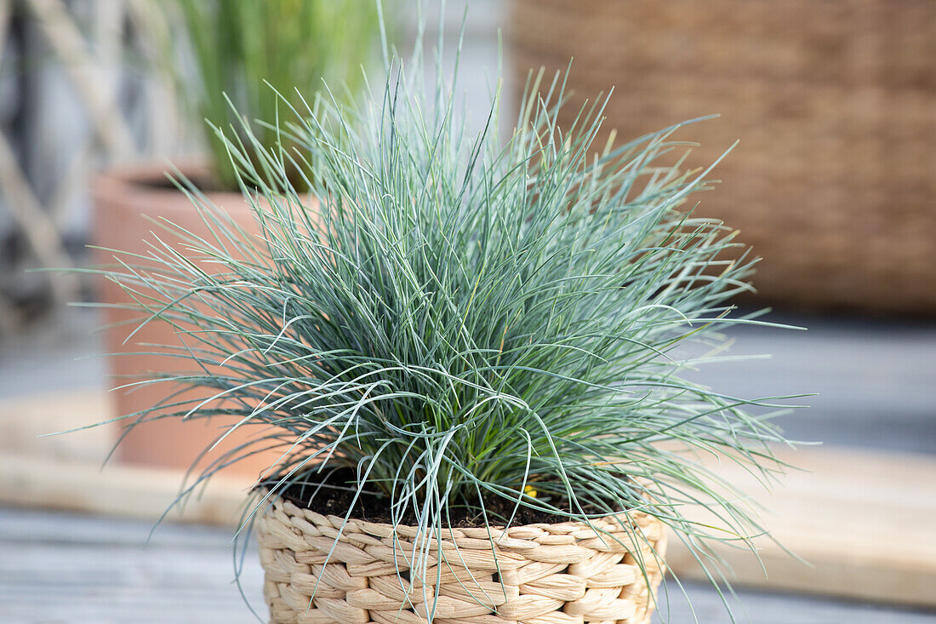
Q1. The woven basket planter located at (467,574) length in cm? Roughly is fine.
A1. Judging from the image, the woven basket planter located at (467,574) is about 17 centimetres long.

Q2. Does a 20 centimetres opening suffice to grasp the ornamental grass clump located at (465,322) across its width? (yes/no)
A2. no

Q3. Looking at this photo, what's the depth of the ornamental grass clump located at (465,322) in cm? Roughly is fine.
A3. From the lens, the ornamental grass clump located at (465,322) is about 67 centimetres away.

Q4. What's the depth to the woven basket planter located at (467,574) in cm? Roughly is fine.
A4. The woven basket planter located at (467,574) lies at roughly 64 centimetres from the camera.

Q5. Estimate the physical length of the terracotta pot located at (124,359) from the picture. Give it in cm. Roughly is fine.
A5. The object referred to as the terracotta pot located at (124,359) is roughly 22 centimetres long.

